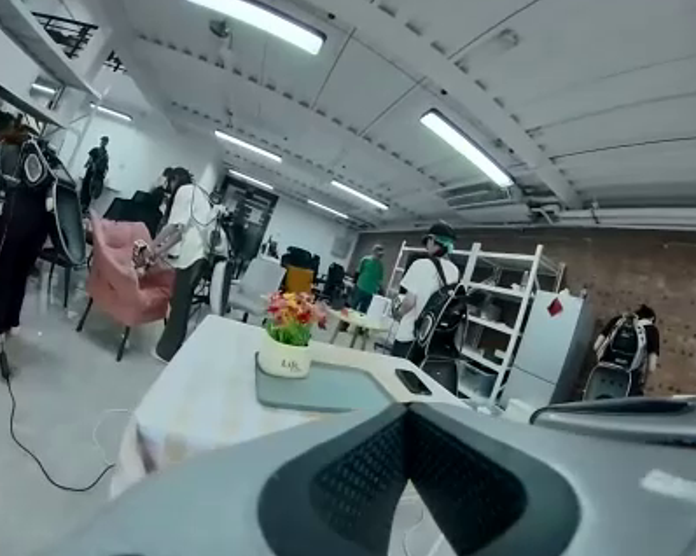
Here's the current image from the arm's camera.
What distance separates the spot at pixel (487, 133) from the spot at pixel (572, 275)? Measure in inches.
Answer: 77.3
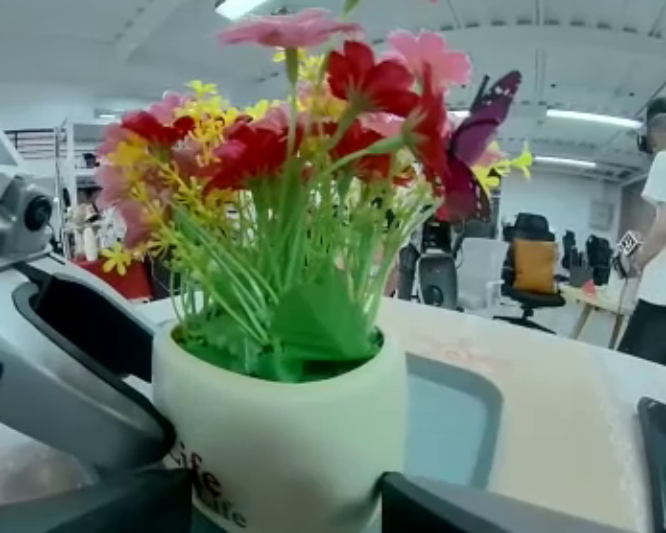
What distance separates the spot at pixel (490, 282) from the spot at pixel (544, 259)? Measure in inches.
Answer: 32.6
